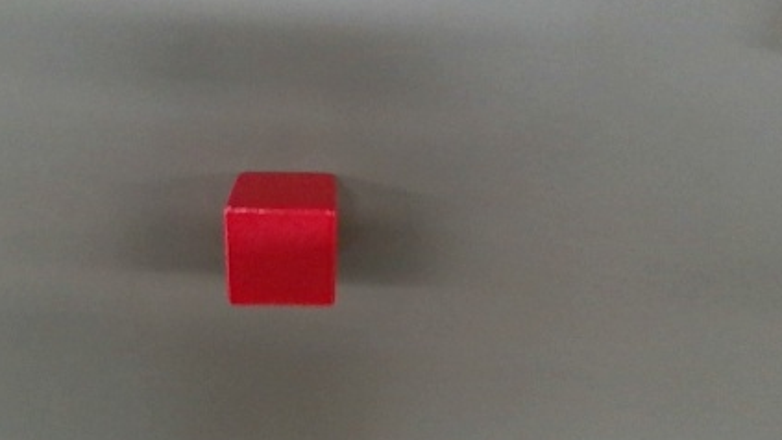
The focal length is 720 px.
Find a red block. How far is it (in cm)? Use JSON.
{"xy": [281, 213], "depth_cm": 31.1}
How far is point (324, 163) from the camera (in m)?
0.35
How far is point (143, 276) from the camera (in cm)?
37.9
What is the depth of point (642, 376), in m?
0.39
